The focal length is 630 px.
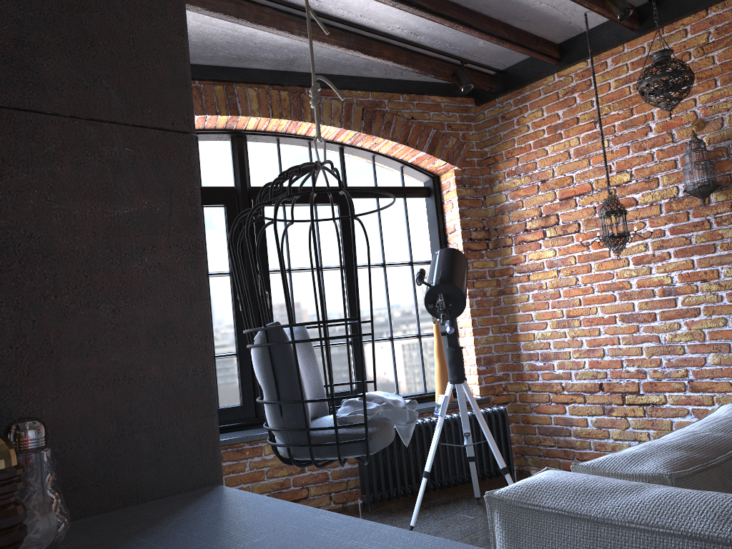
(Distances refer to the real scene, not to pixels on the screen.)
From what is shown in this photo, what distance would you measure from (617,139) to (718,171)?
2.01 ft

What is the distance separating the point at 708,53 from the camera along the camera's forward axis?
339 cm

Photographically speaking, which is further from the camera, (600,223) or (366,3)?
(600,223)

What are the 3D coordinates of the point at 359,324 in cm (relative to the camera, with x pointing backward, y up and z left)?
(-219, -16, 2)

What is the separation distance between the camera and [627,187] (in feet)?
12.3

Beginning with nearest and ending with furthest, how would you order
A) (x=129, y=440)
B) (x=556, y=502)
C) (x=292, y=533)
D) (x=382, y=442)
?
1. (x=292, y=533)
2. (x=129, y=440)
3. (x=556, y=502)
4. (x=382, y=442)

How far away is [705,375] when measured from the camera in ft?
11.3

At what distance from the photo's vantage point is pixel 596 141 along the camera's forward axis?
389 centimetres

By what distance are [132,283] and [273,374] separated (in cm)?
147

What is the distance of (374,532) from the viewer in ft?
1.95

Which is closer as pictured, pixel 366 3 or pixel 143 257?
pixel 143 257

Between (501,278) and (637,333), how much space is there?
102cm

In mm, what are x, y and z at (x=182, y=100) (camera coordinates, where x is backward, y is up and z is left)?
(-920, 259, 266)

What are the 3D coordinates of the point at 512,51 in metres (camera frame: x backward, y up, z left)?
(-4.07, 1.46, -0.94)

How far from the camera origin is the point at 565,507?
129 cm

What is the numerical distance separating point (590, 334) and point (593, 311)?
145 millimetres

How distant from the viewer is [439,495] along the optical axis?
3.89m

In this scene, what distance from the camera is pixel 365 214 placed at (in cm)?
280

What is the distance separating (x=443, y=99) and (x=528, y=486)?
3.55 m

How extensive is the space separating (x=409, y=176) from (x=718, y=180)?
84.2 inches

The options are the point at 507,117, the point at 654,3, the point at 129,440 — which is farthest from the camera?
the point at 507,117

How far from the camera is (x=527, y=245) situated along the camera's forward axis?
168 inches
